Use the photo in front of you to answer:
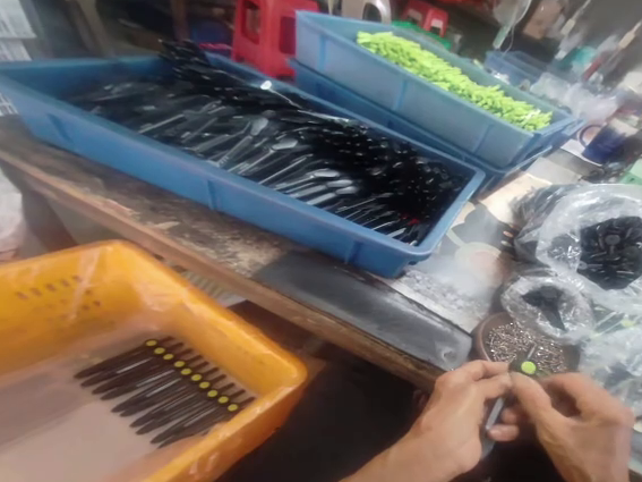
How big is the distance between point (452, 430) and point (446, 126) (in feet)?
1.74

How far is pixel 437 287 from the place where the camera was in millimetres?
382

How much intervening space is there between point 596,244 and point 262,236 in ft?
1.42

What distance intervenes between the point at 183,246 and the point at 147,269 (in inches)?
6.53

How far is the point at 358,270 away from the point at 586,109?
1.02 m

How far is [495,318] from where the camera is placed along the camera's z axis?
1.104 ft

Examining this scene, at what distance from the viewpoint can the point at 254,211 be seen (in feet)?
1.29

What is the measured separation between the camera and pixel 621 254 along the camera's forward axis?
39.9cm

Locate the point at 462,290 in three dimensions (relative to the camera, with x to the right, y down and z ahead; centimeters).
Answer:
(16.0, 7.3, 38.3)

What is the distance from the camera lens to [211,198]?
409mm

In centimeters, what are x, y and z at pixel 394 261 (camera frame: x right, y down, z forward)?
(7.3, 2.7, 35.9)

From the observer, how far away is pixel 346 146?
46.9 centimetres

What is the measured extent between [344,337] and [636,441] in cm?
31.0

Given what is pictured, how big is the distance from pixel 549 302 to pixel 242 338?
37.2 centimetres

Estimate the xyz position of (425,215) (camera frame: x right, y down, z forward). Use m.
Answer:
(0.134, -0.045, 0.461)

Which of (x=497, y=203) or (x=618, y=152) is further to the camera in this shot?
(x=618, y=152)

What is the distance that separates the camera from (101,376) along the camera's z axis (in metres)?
0.62

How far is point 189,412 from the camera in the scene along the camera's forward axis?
22.69 inches

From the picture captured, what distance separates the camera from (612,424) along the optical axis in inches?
6.62
